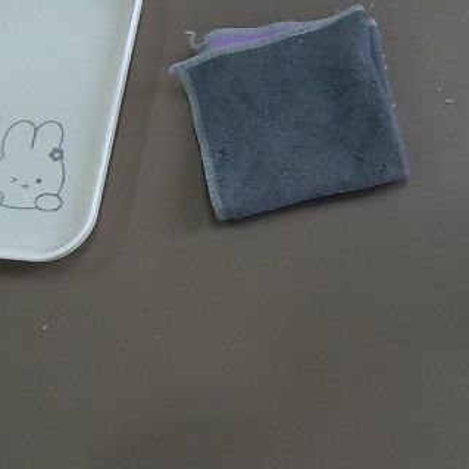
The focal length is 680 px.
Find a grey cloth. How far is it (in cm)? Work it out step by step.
Position in the image: (290, 99)
Edge pixels: (196, 132), (387, 86)
Span in pixels = √((387 - 196)² + (132 - 86)²) = 196 px
Real span ≈ 12.5 cm
Depth = focal length × real span / span in pixels = 680 × 12.5 / 196 = 43.4 cm
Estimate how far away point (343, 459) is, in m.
0.374
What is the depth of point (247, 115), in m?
0.432
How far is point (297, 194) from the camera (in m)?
0.413
